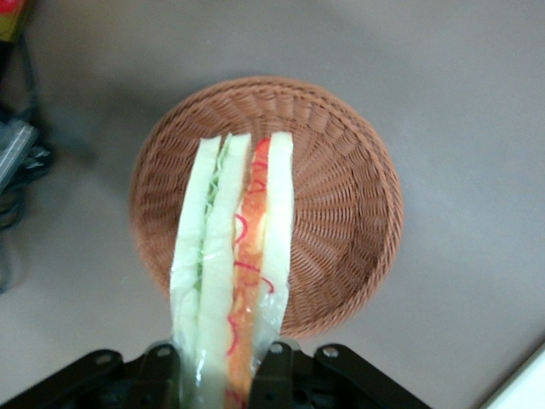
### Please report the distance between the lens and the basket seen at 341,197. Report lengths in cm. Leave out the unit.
37.8

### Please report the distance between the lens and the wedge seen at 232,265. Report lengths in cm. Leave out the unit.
12.3

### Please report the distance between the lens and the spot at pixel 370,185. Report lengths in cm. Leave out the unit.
35.1

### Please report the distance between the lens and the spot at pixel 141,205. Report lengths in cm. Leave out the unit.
36.3

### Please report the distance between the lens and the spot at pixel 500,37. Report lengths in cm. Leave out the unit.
34.4

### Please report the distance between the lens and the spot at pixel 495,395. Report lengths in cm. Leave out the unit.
44.3

